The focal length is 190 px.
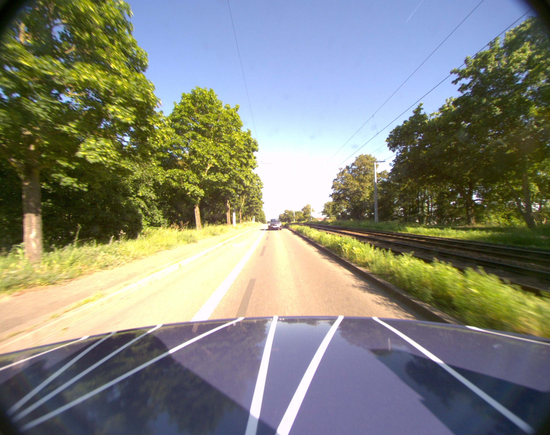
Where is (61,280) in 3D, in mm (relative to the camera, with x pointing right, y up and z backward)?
(-5675, -1587, -5094)

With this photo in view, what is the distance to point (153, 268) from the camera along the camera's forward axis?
655 centimetres

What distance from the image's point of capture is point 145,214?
15239mm

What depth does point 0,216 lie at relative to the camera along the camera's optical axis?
299 inches

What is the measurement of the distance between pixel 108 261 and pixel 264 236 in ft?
39.4

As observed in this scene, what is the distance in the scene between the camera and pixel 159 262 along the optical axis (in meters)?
7.42

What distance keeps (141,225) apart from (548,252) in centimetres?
2150

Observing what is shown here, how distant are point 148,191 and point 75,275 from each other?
10.0 m

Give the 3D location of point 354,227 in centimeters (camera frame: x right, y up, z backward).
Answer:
(971, -98, -2380)

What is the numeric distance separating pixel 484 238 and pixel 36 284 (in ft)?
54.8

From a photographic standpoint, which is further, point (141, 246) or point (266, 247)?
point (266, 247)

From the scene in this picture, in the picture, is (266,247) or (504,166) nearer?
(266,247)

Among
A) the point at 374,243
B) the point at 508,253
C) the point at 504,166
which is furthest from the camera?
the point at 504,166

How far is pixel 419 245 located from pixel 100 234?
18.2 meters

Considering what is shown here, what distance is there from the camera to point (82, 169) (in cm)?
661

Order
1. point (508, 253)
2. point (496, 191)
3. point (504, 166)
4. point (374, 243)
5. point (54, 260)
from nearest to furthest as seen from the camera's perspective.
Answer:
point (54, 260) < point (508, 253) < point (374, 243) < point (504, 166) < point (496, 191)

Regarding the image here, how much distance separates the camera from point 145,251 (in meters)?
8.40

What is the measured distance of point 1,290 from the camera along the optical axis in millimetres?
3887

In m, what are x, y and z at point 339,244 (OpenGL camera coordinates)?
(2.51, -0.97, -7.65)

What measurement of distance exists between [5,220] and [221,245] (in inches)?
331

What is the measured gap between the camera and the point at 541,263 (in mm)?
6276

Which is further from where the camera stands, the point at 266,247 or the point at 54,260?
the point at 266,247

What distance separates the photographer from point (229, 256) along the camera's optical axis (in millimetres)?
8800
